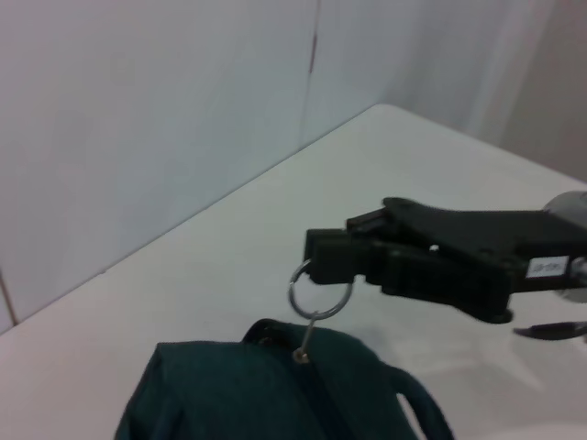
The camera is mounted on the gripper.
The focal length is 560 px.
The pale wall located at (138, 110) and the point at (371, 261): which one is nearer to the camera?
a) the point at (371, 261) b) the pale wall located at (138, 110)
a) the point at (371, 261)
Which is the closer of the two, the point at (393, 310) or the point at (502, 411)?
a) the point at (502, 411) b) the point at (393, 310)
a) the point at (502, 411)
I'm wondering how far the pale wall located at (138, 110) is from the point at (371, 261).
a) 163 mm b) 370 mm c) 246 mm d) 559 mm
c) 246 mm
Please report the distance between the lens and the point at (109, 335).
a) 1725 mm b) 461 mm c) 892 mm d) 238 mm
b) 461 mm
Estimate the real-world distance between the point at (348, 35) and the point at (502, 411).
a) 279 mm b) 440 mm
b) 440 mm
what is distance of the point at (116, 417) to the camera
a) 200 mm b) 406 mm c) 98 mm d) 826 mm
b) 406 mm
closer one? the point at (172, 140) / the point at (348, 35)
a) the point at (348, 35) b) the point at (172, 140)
b) the point at (172, 140)
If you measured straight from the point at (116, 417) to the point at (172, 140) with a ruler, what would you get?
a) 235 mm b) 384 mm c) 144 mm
a) 235 mm
